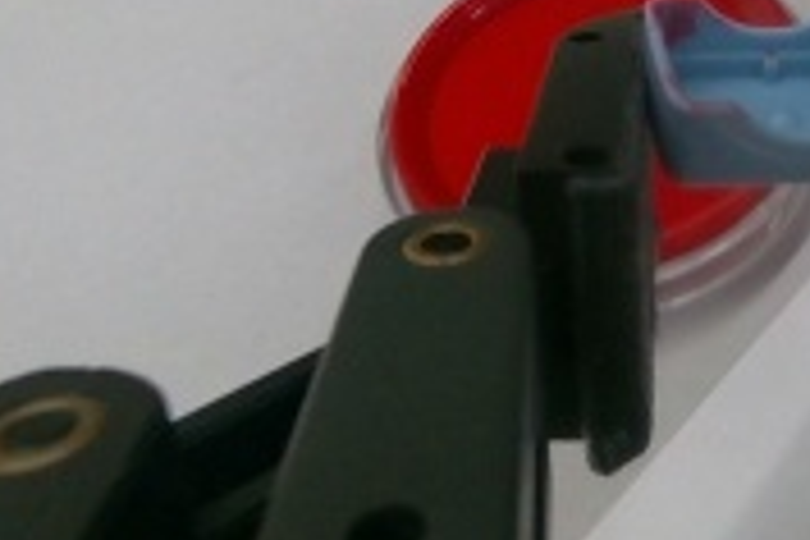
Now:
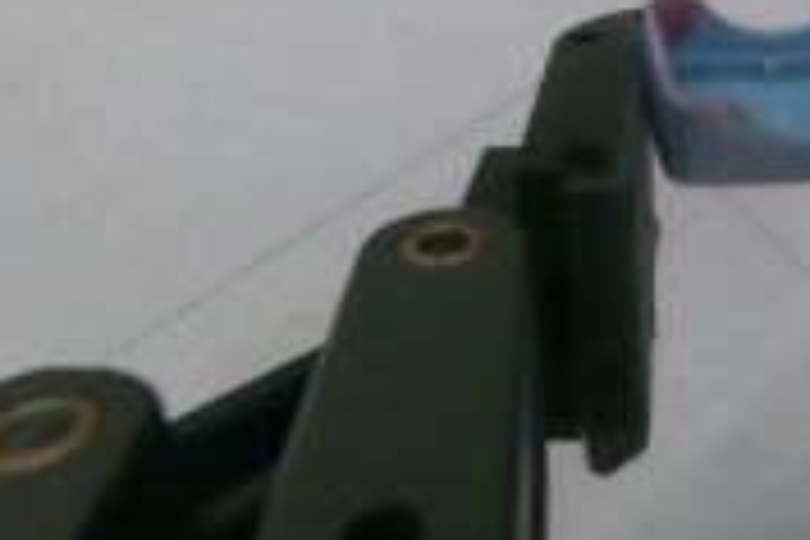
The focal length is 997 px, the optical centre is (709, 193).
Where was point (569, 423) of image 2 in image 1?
on the gripper
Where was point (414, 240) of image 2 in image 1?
on the gripper
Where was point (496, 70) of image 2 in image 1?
out of view
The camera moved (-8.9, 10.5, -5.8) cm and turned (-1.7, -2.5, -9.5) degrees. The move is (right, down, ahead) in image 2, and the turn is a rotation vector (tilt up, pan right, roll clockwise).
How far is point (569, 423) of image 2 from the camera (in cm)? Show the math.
Same point in image 1: it moves with the camera, so can't triangulate
Depth ≈ 8.4 cm
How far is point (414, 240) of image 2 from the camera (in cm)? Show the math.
Same point in image 1: it moves with the camera, so can't triangulate
Depth ≈ 7.6 cm
